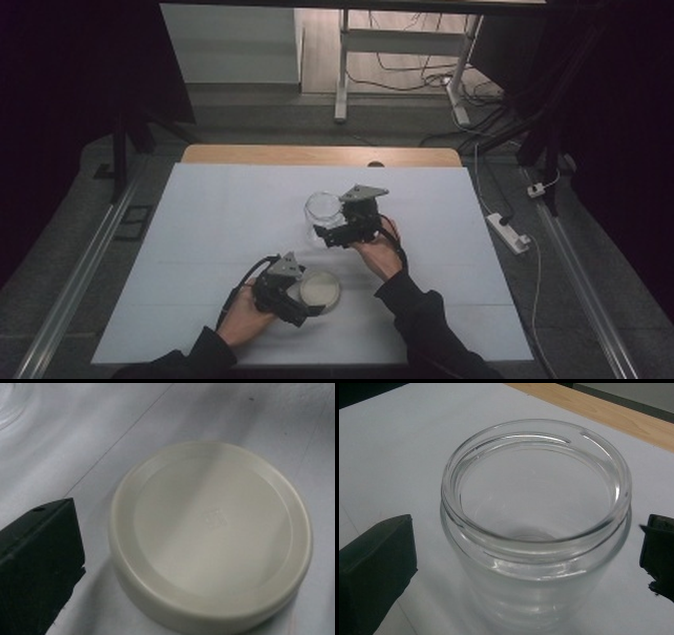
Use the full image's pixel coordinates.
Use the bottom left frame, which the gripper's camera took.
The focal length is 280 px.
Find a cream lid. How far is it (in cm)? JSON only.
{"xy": [211, 532], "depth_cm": 10.7}
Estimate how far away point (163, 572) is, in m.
0.096
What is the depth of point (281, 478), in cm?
12.4
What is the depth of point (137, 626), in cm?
10.5
